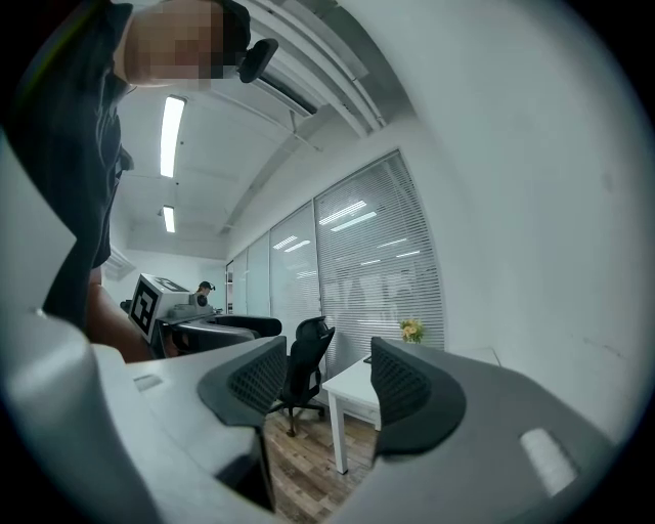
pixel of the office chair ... 302,375
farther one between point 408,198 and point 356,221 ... point 356,221
